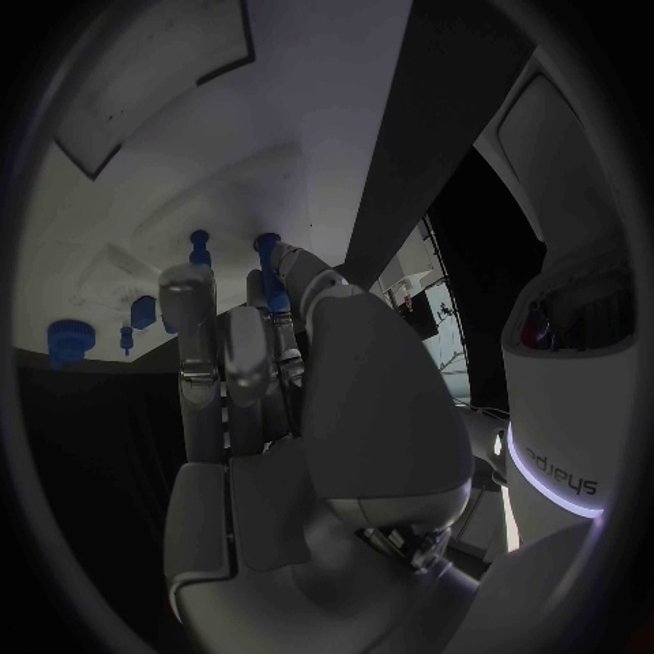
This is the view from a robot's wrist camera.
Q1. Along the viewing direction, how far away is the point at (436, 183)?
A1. Approximately 14.1 cm.

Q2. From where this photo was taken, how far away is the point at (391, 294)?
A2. Approximately 154.3 cm.

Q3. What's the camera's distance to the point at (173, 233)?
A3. Approximately 8.2 cm.

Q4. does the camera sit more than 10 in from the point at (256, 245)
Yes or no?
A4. No.

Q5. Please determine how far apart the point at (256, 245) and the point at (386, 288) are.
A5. Approximately 150.8 cm.

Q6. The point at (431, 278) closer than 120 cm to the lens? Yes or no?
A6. No.

